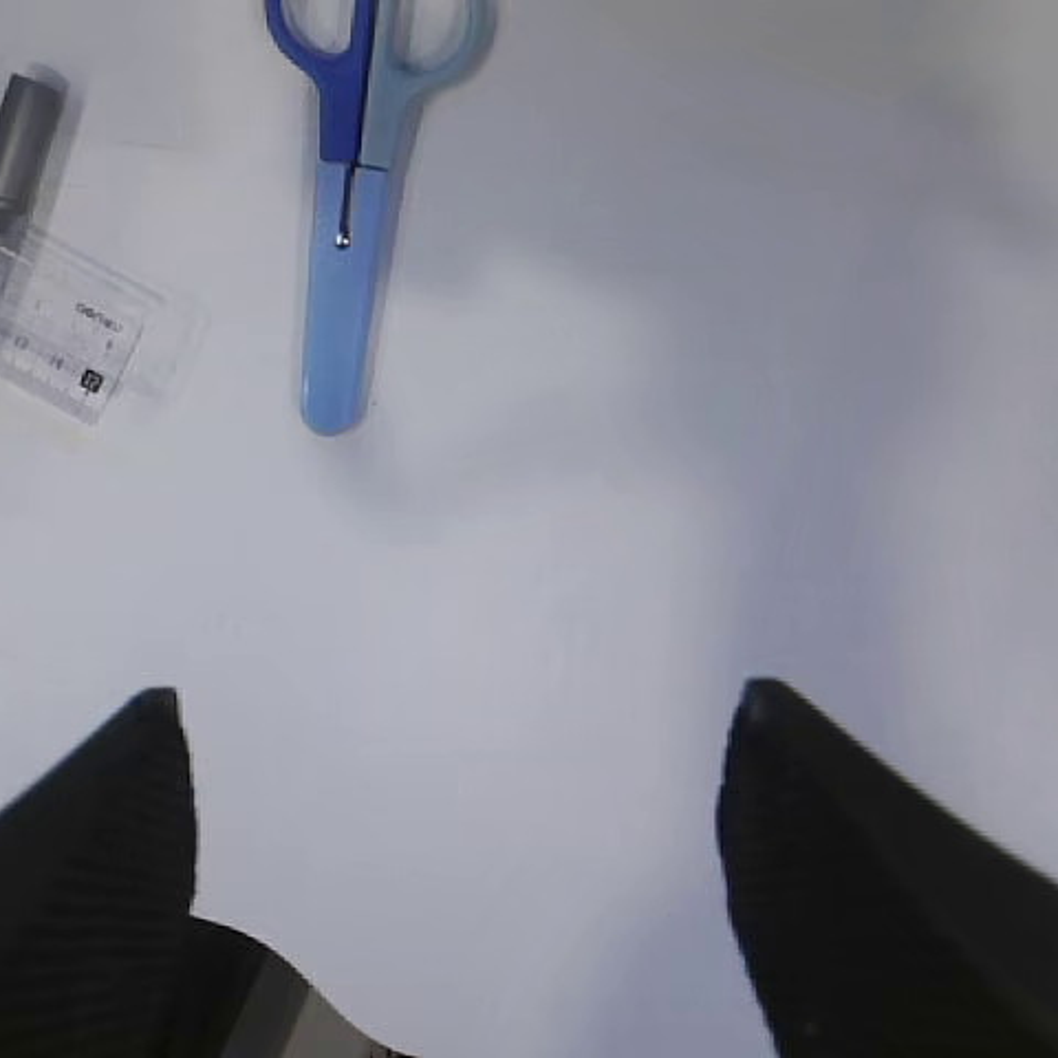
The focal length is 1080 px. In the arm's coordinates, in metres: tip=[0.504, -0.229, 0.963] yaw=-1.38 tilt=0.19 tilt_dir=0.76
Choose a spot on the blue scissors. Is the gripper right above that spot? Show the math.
Blue scissors: at (373, 93)
Where the gripper would land: (507, 415)
Error right in the picture: about -0.034 m
Error up in the picture: about 0.080 m
Picture right, in the arm's axes = (cos(yaw), sin(yaw)) = (cos(-1.38), sin(-1.38)) = (0.190, -0.982)
Picture up, in the arm's axes = (-sin(yaw), cos(yaw)) = (0.982, 0.190)
Move = error right * picture right + error up * picture up = -0.034 * (0.190, -0.982) + 0.080 * (0.982, 0.190) = (0.072, 0.049) m
Goal = tip + move = (0.504, -0.229) + (0.072, 0.049) = (0.576, -0.180) m
Length of the move = sqrt(0.072^2 + 0.049^2) = 0.087 m
Lined up (within 0.02 m)? 0.087 >= 0.02, so no
